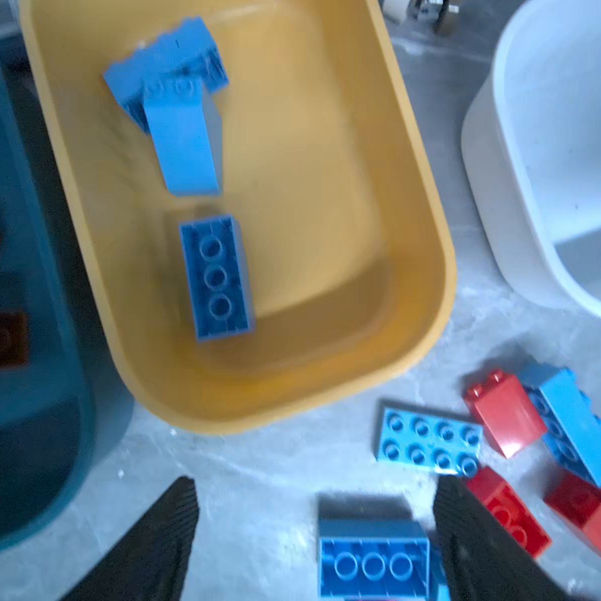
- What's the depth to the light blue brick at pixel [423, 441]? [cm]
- About 20.9 centimetres.
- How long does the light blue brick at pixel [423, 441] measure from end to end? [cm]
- Around 6.3 centimetres, longest side.
